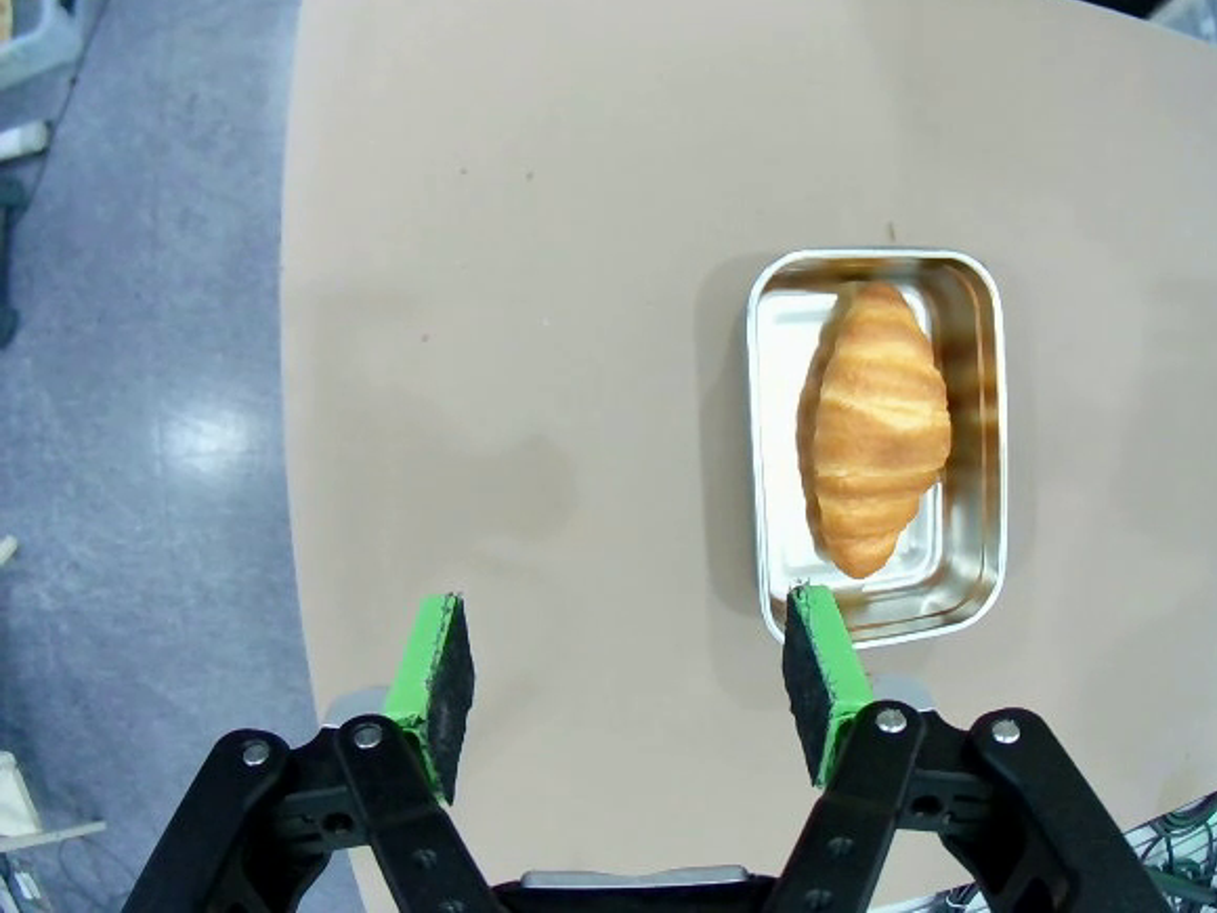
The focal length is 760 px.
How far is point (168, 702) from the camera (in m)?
1.167
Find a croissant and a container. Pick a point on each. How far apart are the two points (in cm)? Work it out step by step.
Croissant: at (873, 420), depth ≈ 34.6 cm
Container: at (938, 582), depth ≈ 39.1 cm
Offset across the image ≈ 10.2 cm
Depth offset = 39.1 - 34.6 = 4.5 cm
Distance = √(offset across the image² + depth offset²) = √(10.2² + 4.5²) = 11.1 cm
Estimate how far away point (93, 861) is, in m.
1.155
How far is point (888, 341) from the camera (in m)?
0.356
